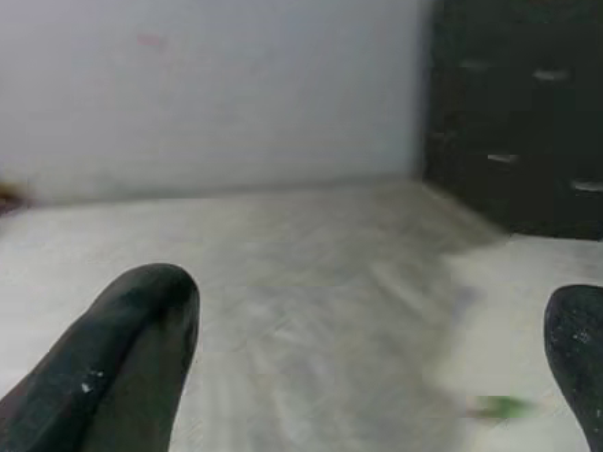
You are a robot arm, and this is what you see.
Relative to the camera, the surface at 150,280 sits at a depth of 9.1 centimeters.
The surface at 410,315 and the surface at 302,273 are 24.1 centimeters apart.
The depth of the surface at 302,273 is 105.3 centimeters.
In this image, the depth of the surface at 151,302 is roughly 8.5 centimeters.
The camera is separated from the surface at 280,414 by 68.4 centimeters.
